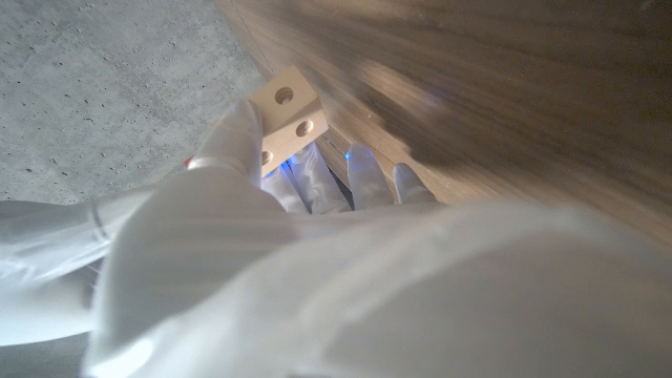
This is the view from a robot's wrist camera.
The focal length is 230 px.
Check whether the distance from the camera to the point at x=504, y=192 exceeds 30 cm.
no

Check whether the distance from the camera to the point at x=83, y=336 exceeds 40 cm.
yes

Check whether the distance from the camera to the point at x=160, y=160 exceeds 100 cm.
no

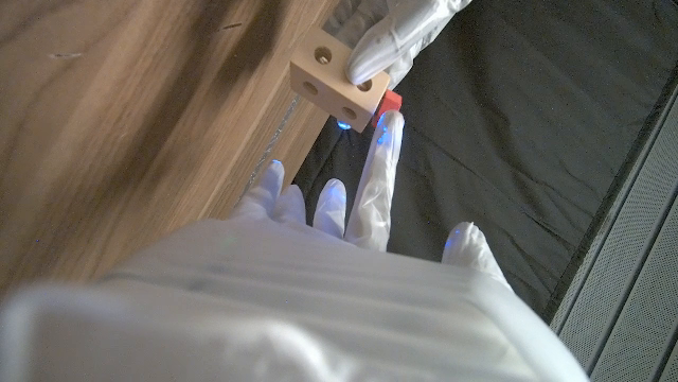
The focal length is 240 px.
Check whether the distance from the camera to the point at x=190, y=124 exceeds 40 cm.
no

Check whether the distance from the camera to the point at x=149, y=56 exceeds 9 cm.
yes

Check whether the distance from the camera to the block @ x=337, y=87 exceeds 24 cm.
no

